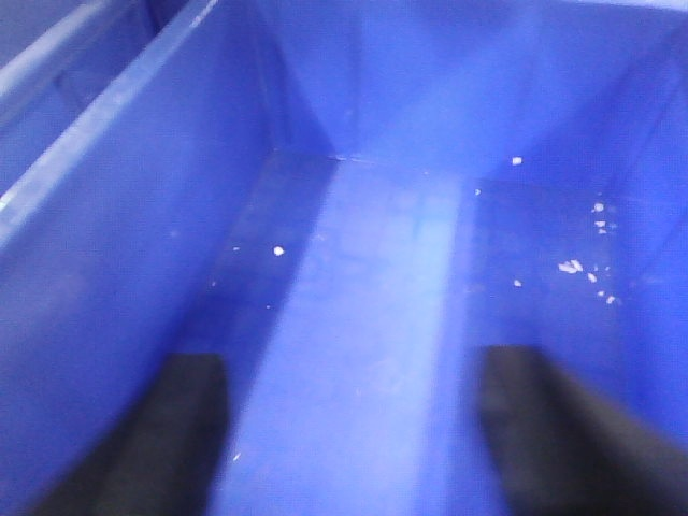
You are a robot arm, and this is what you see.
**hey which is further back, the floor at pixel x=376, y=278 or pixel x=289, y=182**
pixel x=289, y=182

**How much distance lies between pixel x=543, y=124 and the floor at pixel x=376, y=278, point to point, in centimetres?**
about 18.6 cm

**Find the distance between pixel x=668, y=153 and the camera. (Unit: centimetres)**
about 35.5 cm

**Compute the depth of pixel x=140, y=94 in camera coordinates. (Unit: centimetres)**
about 30.3 cm

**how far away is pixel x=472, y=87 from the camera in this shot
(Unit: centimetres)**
about 42.9 cm

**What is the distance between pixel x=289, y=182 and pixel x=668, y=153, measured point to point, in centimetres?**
about 29.4 cm

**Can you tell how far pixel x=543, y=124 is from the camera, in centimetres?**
about 43.6 cm

